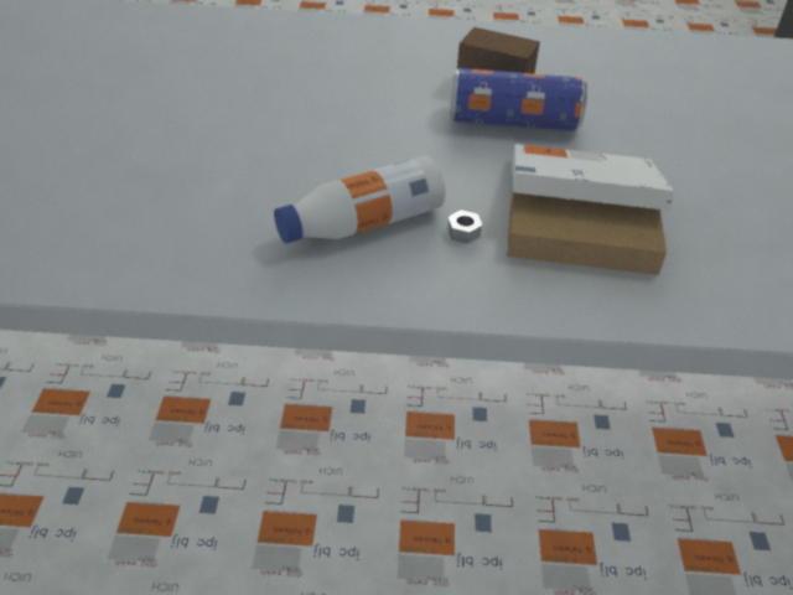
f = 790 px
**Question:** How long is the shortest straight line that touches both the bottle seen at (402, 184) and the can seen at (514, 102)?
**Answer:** roughly 113 millimeters

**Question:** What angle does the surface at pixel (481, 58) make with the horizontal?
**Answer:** roughly 90°

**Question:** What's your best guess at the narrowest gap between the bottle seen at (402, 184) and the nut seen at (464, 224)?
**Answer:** roughly 15 millimeters

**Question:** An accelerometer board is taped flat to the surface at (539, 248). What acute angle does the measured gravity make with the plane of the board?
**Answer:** roughly 0°

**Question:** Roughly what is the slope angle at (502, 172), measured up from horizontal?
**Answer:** roughly 0°

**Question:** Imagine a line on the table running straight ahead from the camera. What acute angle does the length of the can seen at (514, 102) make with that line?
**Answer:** roughly 87°

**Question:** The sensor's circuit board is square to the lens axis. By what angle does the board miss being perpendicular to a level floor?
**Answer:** roughly 43°

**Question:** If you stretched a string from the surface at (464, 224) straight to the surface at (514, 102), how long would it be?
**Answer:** roughly 170 millimeters

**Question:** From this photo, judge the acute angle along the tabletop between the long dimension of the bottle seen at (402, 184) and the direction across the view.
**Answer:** roughly 29°

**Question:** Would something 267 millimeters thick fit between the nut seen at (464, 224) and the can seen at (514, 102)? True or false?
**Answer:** false

